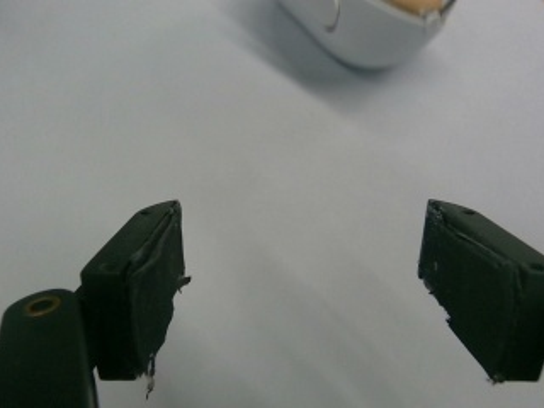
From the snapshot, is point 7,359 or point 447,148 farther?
point 447,148

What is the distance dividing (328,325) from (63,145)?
172 millimetres

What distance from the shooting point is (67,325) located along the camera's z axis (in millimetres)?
59

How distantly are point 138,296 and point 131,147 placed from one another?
0.509ft

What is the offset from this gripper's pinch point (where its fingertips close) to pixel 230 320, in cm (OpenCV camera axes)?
(-2.7, 4.6, 5.3)

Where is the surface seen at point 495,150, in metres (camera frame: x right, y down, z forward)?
(0.127, -0.030, 0.209)

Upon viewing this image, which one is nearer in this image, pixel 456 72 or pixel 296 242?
pixel 296 242

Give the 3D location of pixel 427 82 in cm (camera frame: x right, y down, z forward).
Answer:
(9.8, -7.6, 23.1)

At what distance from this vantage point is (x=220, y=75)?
23.0 centimetres

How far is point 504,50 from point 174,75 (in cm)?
21.9

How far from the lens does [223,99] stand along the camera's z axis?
221 mm

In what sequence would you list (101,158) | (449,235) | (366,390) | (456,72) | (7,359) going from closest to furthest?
1. (7,359)
2. (449,235)
3. (366,390)
4. (101,158)
5. (456,72)

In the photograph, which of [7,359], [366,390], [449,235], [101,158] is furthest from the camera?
[101,158]

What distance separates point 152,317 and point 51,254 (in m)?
0.134

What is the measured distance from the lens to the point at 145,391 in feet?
0.500

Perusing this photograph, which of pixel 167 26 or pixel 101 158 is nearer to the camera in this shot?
pixel 101 158

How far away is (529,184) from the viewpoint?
0.199 meters

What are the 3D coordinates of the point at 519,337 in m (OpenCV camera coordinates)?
(0.045, 0.024, 0.067)

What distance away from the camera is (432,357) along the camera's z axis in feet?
0.522

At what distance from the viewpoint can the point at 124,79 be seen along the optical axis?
0.229 meters

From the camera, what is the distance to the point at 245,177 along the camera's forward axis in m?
0.198

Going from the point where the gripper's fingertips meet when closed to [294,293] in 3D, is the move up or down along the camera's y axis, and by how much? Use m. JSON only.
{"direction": "down", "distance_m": 0.035}

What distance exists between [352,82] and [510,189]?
0.355 ft

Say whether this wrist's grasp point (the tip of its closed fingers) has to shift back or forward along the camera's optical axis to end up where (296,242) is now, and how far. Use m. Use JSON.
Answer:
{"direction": "forward", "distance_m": 0.070}

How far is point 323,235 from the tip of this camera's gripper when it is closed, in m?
0.074

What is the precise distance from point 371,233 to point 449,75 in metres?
0.126

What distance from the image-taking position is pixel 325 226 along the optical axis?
186mm
